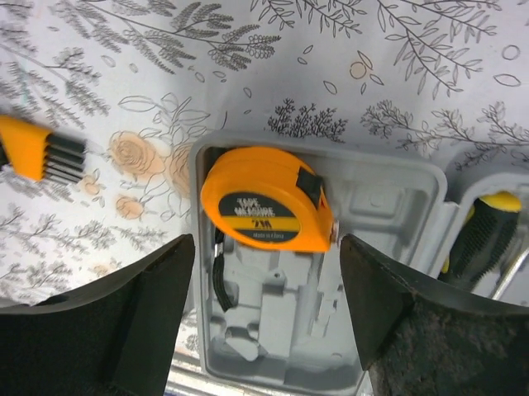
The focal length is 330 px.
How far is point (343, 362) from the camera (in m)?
0.25
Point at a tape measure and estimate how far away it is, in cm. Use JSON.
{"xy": [261, 195], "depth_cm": 14.0}
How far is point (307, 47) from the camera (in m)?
0.14
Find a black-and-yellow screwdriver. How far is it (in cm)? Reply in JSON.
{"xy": [485, 235], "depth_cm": 14.8}
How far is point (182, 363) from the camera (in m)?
0.29
